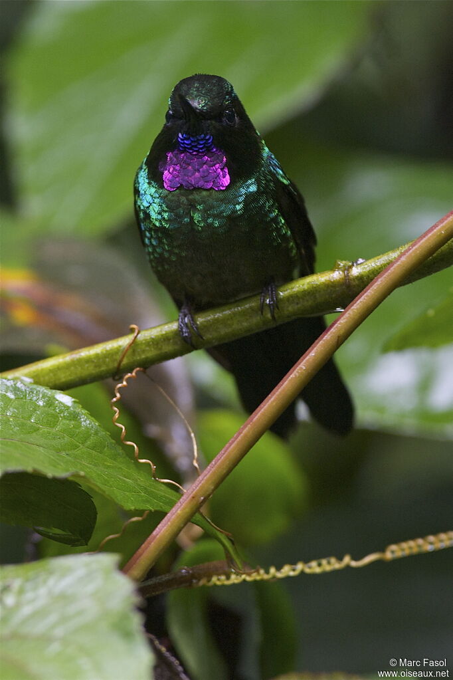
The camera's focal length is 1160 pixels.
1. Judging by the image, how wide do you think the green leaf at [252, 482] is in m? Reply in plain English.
The real width of the green leaf at [252, 482] is roughly 0.025 meters.
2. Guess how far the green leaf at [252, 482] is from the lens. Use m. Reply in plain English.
The green leaf at [252, 482] appears at a camera distance of 0.300 meters.
